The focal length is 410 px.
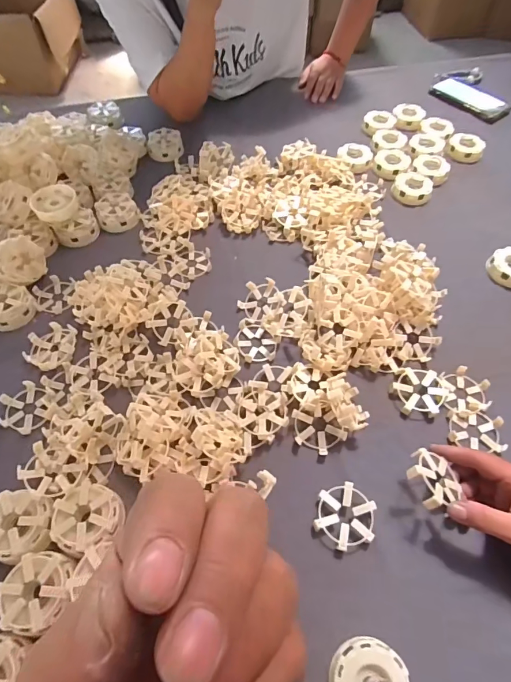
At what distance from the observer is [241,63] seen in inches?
32.01

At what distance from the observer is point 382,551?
0.407m

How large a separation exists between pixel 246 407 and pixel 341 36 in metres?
0.890

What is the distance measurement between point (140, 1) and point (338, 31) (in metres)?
0.435

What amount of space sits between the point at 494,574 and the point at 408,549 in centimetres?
8.0

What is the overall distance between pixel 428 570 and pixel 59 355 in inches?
19.21

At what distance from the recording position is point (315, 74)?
902mm

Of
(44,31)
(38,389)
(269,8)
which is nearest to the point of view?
(38,389)

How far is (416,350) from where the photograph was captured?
52.8 centimetres

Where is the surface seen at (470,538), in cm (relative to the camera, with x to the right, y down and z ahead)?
(21.6, 19.8, 40.8)

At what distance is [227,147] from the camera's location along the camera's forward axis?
708 mm

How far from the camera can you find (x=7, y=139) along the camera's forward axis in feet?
2.087

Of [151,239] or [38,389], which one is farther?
[151,239]

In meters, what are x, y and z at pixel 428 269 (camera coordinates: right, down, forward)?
(0.239, -0.099, 0.562)

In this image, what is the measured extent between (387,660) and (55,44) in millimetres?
2874

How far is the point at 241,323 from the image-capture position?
54.9 cm

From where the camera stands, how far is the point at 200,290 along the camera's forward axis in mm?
600

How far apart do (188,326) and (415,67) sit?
35.38 inches

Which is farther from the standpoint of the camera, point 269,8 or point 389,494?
point 269,8

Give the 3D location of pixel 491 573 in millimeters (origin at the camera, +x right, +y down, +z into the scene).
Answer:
(227, 224, 391)

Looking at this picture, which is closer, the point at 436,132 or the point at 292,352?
the point at 292,352

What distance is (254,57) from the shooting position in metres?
0.813

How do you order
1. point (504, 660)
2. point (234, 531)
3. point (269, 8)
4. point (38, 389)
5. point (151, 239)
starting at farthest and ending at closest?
point (269, 8), point (151, 239), point (38, 389), point (504, 660), point (234, 531)
